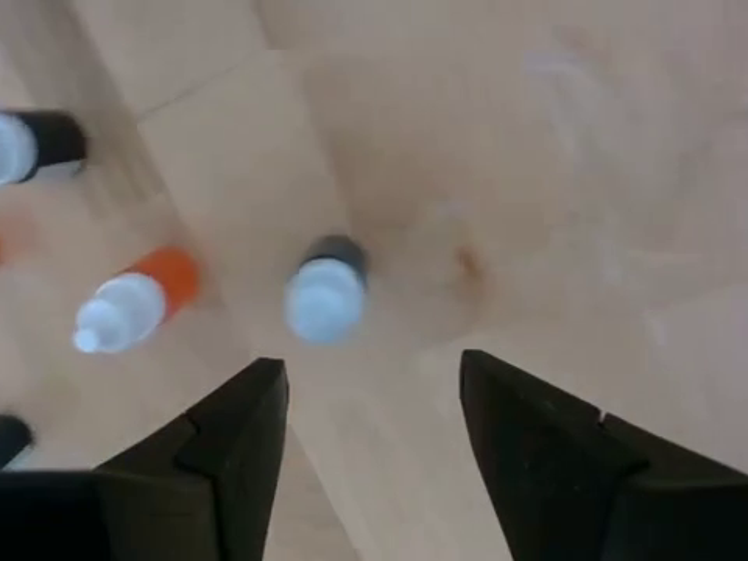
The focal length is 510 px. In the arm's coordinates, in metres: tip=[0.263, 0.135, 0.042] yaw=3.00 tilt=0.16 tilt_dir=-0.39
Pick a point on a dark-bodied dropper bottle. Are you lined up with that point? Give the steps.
Dark-bodied dropper bottle: pixel (324, 293)
Going straight down, the gripper lands at: (384, 298)
Gap right in the picture ~ -0.012 m
Gap up in the picture ~ 0.014 m
Picture right, in the arm's axes = (cos(yaw), sin(yaw)) = (cos(3.00), sin(3.00)) = (-0.990, 0.141)
Picture up, in the arm's axes = (-sin(yaw), cos(yaw)) = (-0.141, -0.990)
Move = gap right * picture right + gap up * picture up = -0.012 * (-0.990, 0.141) + 0.014 * (-0.141, -0.990) = (0.010, -0.016) m
Target = tip + move = (0.263, 0.135) + (0.010, -0.016) = (0.273, 0.119) m
Length of the move = sqrt(0.010**2 + (-0.016)**2) = 0.019 m
Lined up (within 0.02 m)? 0.019 < 0.02, so yes
